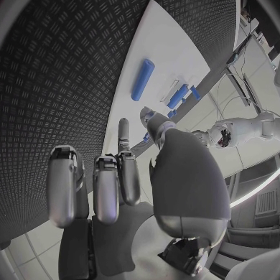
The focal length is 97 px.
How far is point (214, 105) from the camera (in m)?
1.139
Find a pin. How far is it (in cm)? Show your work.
Pixel: (142, 79)
Edge pixels: (134, 99), (150, 60)
Apparent size = sqrt((150 - 134)^2 + (99 - 60)^2) = 42 px
Physical size: about 4.5 cm
Distance from the camera = focal length * physical size / apparent size = 97 * 4.5 / 42 = 10.4 cm
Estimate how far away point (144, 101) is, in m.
0.182
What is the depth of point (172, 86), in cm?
18.8
